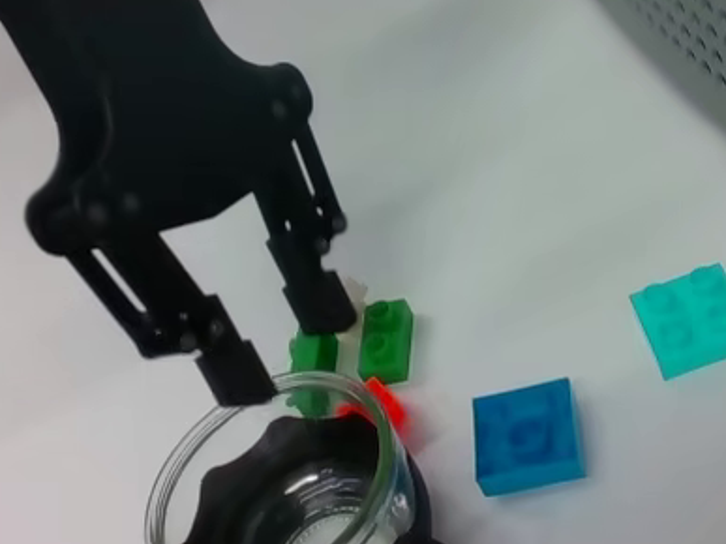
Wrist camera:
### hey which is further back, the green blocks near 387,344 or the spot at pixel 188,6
green blocks near 387,344

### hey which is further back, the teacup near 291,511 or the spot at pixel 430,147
spot at pixel 430,147

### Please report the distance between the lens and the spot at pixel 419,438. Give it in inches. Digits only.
15.0

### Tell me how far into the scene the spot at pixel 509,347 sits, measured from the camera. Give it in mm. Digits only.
393

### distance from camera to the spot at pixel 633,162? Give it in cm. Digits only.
43.4

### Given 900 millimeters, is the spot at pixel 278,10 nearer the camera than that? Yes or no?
yes

